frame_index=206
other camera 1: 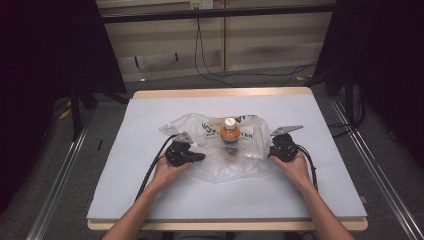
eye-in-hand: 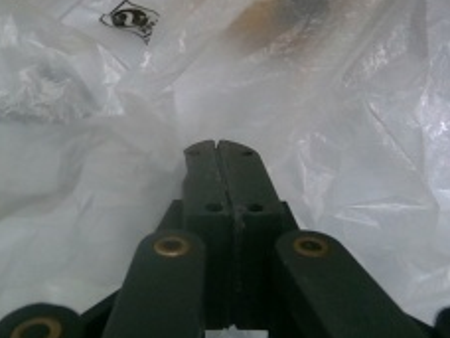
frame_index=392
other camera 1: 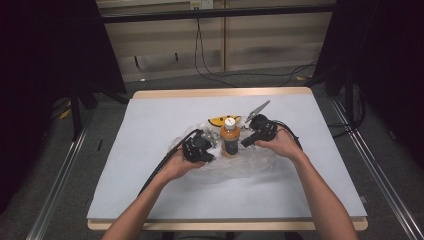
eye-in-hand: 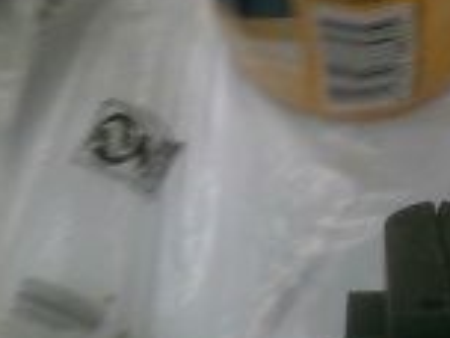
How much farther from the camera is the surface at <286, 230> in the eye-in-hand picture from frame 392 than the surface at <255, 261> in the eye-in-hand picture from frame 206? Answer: 57 millimeters
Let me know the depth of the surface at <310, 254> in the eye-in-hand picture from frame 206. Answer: 71 millimeters
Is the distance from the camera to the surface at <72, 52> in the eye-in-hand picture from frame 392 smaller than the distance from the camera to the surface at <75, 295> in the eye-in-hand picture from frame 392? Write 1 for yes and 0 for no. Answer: 0
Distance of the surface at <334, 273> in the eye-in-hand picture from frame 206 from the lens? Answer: 66 millimeters
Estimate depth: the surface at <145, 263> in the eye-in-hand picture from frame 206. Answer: 65 millimeters
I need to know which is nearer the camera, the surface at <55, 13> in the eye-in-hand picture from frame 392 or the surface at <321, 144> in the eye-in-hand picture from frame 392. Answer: the surface at <321, 144> in the eye-in-hand picture from frame 392
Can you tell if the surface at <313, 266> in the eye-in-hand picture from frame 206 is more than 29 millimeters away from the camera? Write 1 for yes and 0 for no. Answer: 1
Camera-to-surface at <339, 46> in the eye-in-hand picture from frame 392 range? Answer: 111 millimeters
